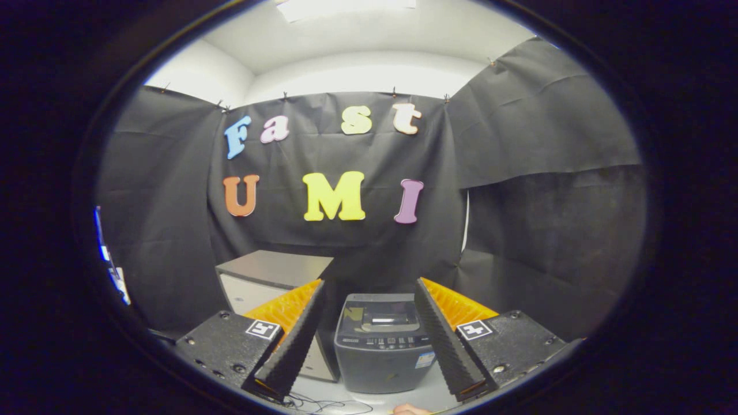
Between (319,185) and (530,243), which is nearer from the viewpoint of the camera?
(530,243)

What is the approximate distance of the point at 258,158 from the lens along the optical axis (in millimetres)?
1020

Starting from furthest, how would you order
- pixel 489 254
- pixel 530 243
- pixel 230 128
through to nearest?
1. pixel 230 128
2. pixel 489 254
3. pixel 530 243

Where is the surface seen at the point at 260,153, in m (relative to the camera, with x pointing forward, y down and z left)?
(1.018, -0.441, 0.765)

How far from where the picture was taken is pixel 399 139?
3.323 ft

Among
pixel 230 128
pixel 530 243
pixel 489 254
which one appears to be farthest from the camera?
pixel 230 128

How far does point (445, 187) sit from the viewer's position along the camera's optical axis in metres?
1.02

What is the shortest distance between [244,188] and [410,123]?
1.19 m

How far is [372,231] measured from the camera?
3.490 ft

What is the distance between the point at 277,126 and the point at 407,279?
1439 mm

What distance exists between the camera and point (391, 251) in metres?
1.07

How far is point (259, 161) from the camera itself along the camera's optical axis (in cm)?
102.2

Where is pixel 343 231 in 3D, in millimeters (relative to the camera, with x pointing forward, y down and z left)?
(1060, 140, 175)

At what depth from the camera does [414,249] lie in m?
1.07

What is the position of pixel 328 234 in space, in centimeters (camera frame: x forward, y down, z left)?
(105.9, 16.1, 26.9)

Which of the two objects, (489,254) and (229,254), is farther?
(229,254)

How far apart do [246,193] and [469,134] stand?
4.710 feet

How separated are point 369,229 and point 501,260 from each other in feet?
2.42

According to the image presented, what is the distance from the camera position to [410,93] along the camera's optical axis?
1.01 meters

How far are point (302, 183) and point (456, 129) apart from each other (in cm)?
100.3

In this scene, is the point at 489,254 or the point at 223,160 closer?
the point at 489,254

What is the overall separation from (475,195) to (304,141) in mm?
1079

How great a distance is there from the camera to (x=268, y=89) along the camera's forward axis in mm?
989
